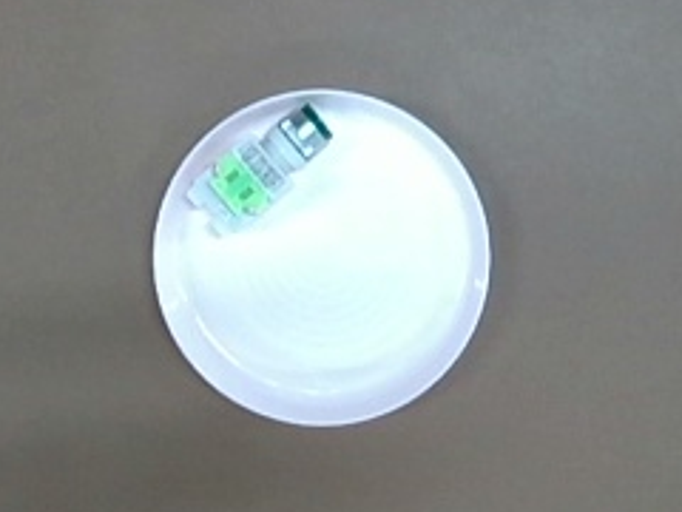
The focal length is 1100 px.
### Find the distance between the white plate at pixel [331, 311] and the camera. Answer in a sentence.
Looking through the camera, the white plate at pixel [331, 311] is about 619 mm away.

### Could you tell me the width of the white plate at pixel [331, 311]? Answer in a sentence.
The physical width of the white plate at pixel [331, 311] comes out to 187 mm.

